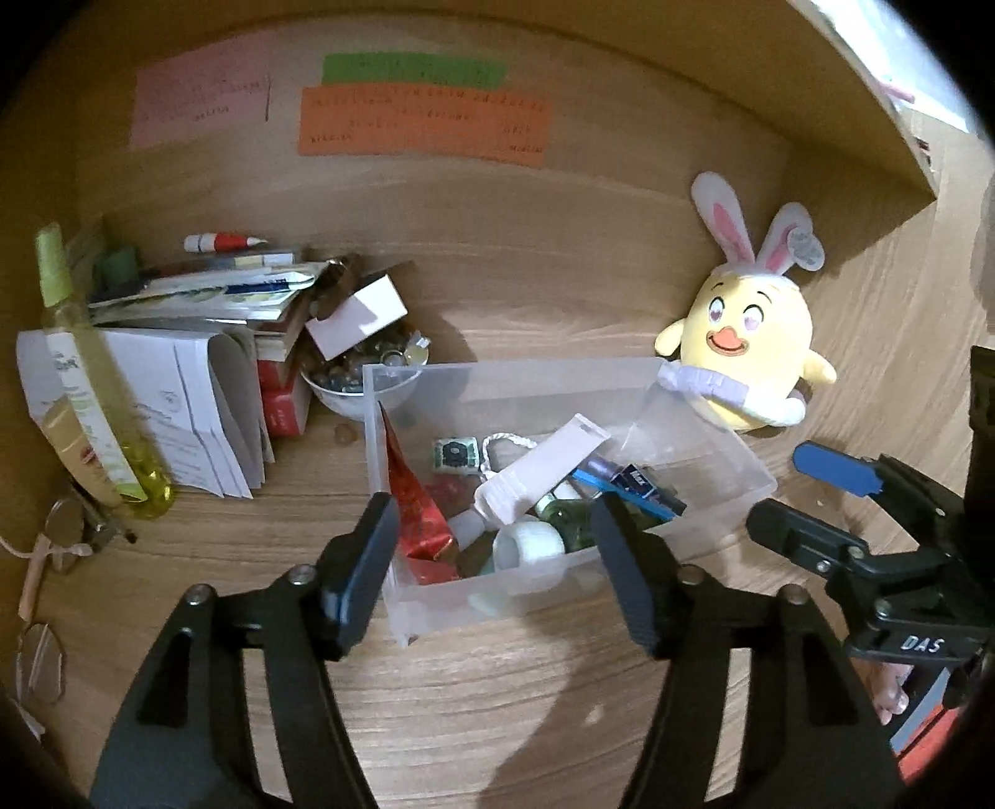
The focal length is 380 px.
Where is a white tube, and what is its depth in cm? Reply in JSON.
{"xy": [541, 467], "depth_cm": 26.0}
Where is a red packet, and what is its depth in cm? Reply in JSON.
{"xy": [417, 505], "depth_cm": 19.1}
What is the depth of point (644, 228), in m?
0.348
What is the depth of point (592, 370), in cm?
30.8
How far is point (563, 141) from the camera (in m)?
0.278
